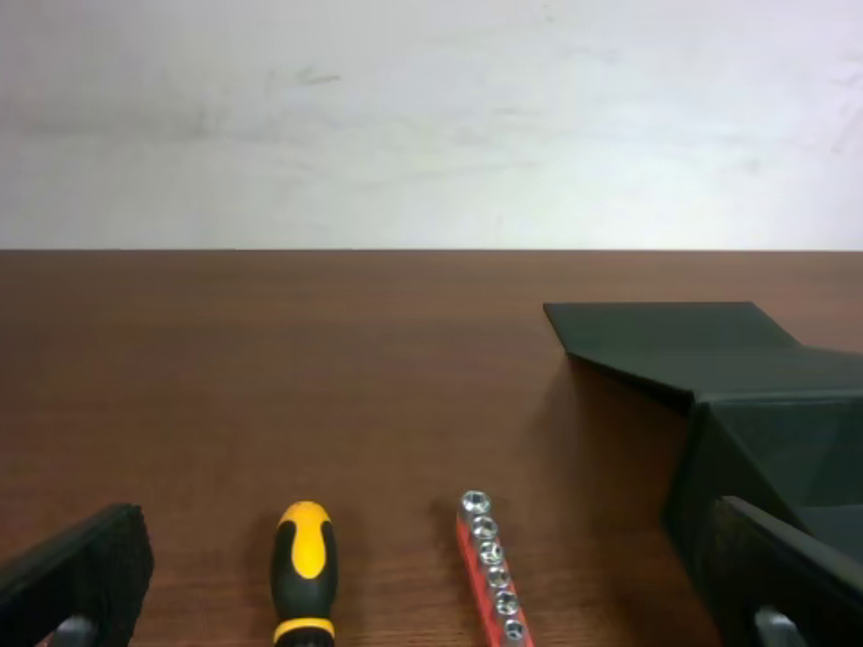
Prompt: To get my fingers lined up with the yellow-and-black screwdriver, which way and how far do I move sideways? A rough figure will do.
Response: 5 cm left.

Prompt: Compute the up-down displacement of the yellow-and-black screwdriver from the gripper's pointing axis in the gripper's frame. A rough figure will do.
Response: 14 cm down.

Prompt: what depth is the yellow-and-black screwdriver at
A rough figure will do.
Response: 25 cm.

